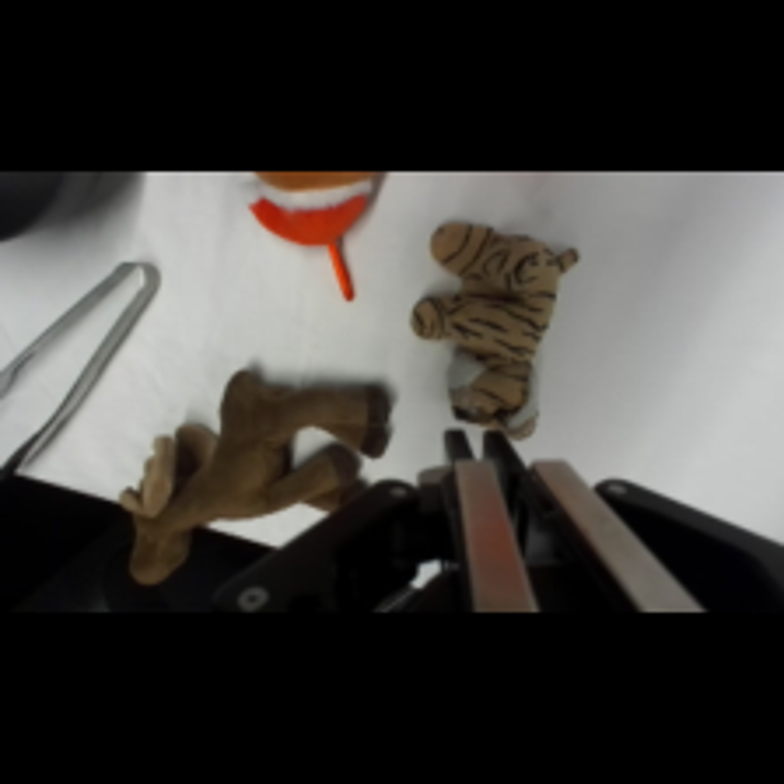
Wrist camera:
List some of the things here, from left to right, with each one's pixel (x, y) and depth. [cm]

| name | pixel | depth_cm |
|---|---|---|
| black bowl | [29, 201] | 29.1 |
| brown moose plush toy | [197, 477] | 32.6 |
| orange plush toy | [316, 208] | 24.8 |
| tiger plush toy | [502, 313] | 25.3 |

